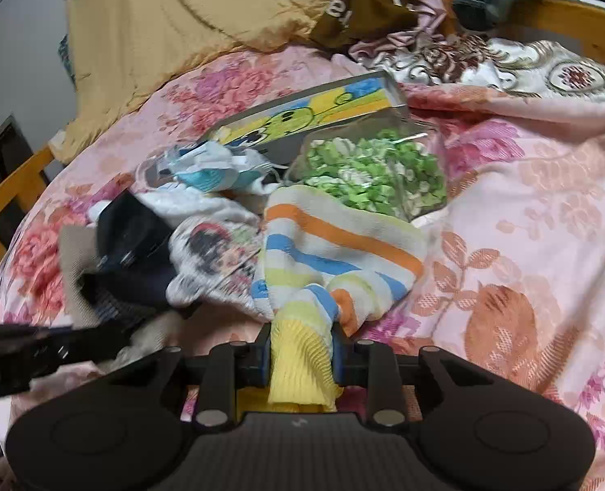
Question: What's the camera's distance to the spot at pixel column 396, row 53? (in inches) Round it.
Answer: 20 inches, roughly.

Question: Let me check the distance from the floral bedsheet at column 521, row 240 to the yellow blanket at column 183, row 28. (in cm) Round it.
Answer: roughly 112 centimeters

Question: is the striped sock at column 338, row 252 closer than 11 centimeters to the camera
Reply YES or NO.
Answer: NO.

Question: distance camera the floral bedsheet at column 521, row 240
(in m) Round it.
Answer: Roughly 0.16 meters from the viewpoint.

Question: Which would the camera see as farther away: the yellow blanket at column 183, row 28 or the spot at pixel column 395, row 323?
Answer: The yellow blanket at column 183, row 28 lies farther out.

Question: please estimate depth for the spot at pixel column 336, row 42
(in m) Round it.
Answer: The spot at pixel column 336, row 42 sits about 0.65 meters away.

